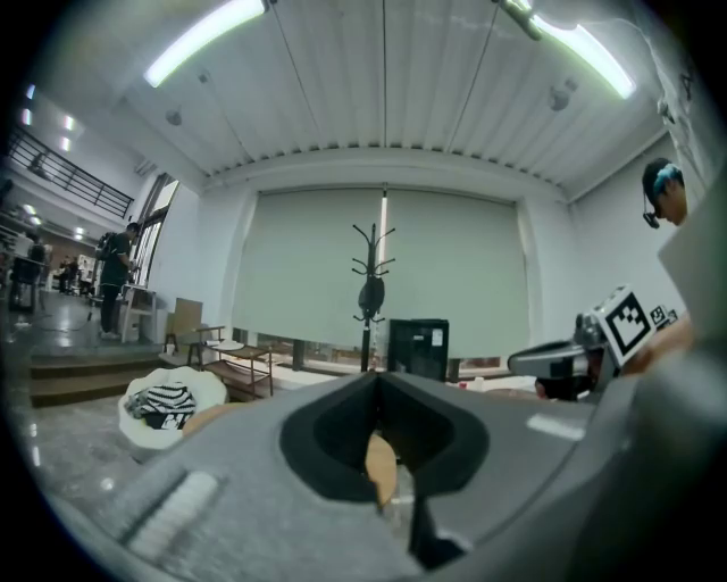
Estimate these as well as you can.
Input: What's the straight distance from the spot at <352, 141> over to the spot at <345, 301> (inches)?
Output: About 67.8 in apart.
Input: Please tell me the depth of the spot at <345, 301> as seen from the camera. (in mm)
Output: 1627 mm, roughly.
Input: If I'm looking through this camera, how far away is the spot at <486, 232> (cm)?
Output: That's 166.9 cm.
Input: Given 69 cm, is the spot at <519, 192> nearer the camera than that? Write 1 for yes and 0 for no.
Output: 0
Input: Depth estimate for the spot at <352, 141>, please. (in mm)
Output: It's 1524 mm away.
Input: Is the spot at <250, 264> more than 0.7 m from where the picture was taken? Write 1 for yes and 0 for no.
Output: 1
